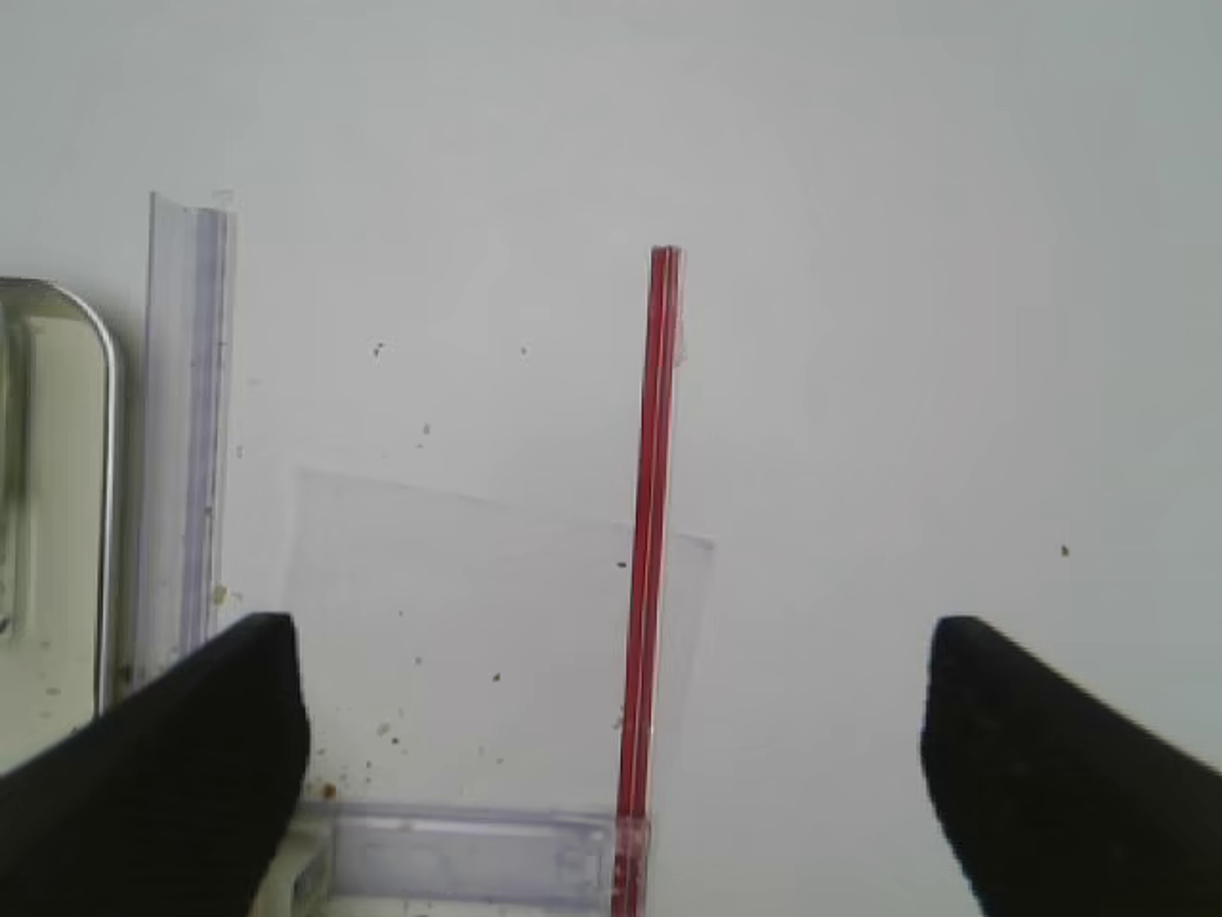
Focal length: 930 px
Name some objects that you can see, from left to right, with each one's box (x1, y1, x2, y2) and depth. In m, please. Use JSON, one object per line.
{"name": "transparent plastic sheet", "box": [124, 195, 235, 686], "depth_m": 0.341}
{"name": "clear plastic strip", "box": [179, 210, 231, 655], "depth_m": 0.342}
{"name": "transparent plastic sheet", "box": [284, 472, 712, 913], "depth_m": 0.347}
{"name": "clear plastic strip", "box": [307, 802, 647, 913], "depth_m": 0.349}
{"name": "red stick", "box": [613, 246, 682, 917], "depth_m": 0.348}

